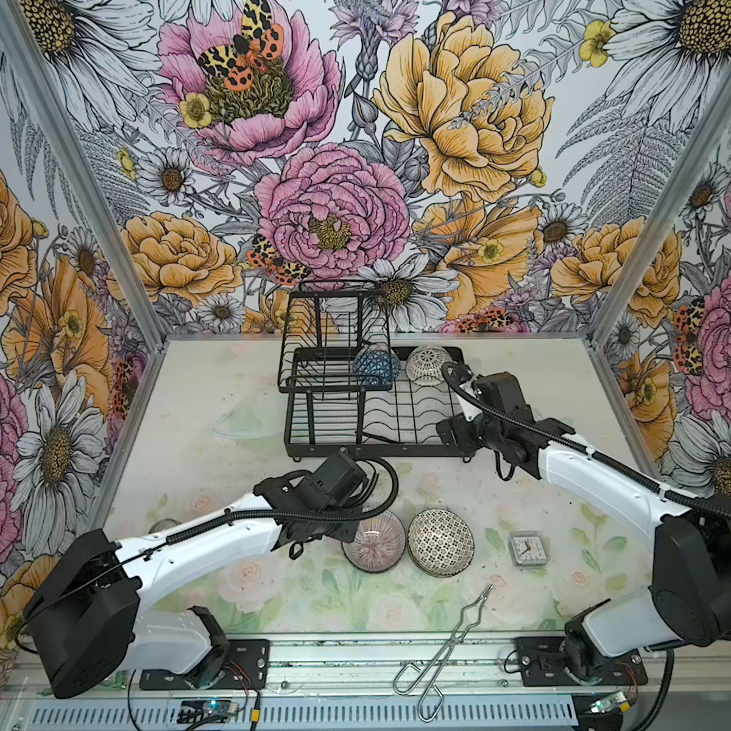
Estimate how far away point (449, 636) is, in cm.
79.2
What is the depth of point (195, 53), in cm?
78.8
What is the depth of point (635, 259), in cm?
107.4
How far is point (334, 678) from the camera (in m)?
0.746
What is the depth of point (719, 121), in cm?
83.6
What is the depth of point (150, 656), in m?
0.549
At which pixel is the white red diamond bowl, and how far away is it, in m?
(424, 362), 1.132 m
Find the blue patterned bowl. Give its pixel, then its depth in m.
(376, 364), 1.132 m
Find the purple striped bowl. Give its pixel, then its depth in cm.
(377, 546), 85.4 cm
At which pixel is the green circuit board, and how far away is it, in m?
(189, 711), 0.740 m
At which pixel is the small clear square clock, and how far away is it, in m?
(528, 548), 0.858 m
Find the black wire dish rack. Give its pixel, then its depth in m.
(369, 396), 1.090 m
